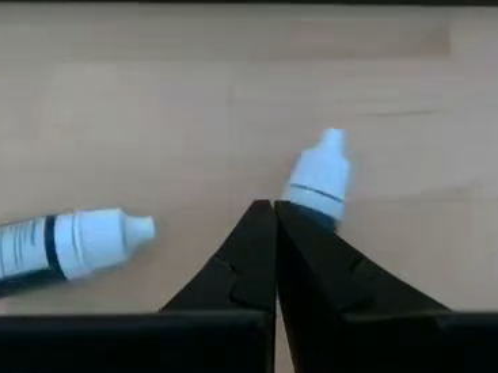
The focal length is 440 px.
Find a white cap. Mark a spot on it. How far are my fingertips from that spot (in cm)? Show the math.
Where the fingertips would meet: at (269, 215), depth ~ 11.0 cm
White cap: at (314, 190), depth ~ 12.4 cm
Forward = object depth - fingertip depth = 12.4 - 11.0 = 1.4 cm
Right of the fingertips ~ 1.4 cm
Down from the fingertips ~ -0.4 cm
Total distance = sqrt(forward**2 + right**2 + down**2) = sqrt(1.4**2 + 1.4**2 + (-0.4)**2) = 2.0 cm
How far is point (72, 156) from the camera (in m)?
0.14
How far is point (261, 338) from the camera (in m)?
0.04
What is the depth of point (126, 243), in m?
0.12
